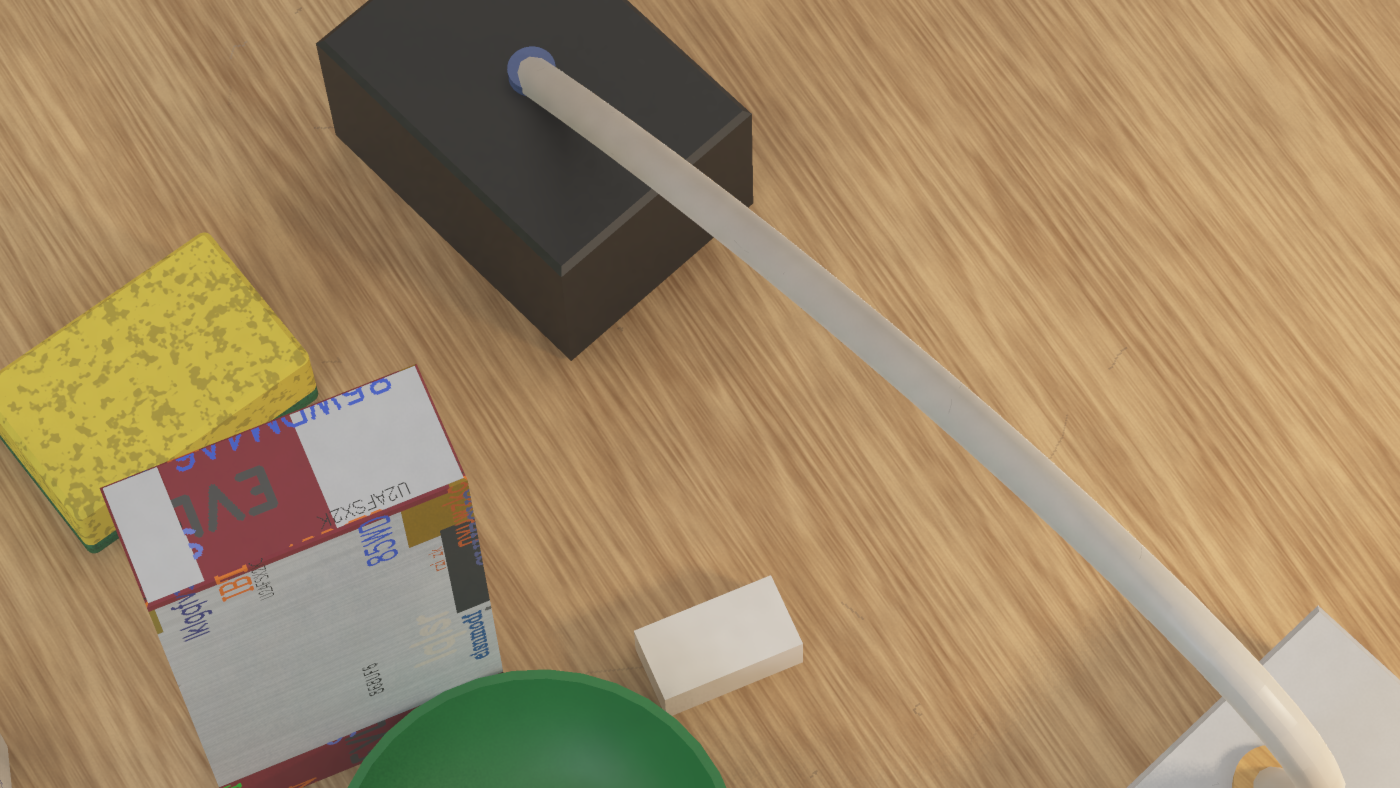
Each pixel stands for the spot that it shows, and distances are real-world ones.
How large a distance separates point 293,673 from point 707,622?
14.7cm

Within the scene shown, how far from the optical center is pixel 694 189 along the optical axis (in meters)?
1.167

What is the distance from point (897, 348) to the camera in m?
1.087

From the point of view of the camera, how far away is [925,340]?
1303 mm

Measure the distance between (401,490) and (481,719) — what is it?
15.9cm

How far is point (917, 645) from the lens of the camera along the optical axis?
1.261 m

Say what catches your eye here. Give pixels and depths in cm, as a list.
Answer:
- block (718, 646): 124.5 cm
- box (312, 580): 110.8 cm

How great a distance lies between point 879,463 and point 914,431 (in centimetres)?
1.6

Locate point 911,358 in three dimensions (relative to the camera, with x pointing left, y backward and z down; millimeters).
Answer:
(-56, -1083, -9)

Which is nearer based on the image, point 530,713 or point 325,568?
point 325,568

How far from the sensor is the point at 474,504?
1.283m

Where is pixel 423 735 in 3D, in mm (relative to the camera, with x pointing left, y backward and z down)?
(83, -1225, 103)

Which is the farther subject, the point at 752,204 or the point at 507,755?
the point at 752,204

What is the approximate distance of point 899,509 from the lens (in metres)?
1.280

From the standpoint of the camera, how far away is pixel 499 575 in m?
1.273

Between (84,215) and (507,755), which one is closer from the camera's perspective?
(507,755)

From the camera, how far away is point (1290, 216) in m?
1.319

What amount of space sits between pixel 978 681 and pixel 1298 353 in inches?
6.01
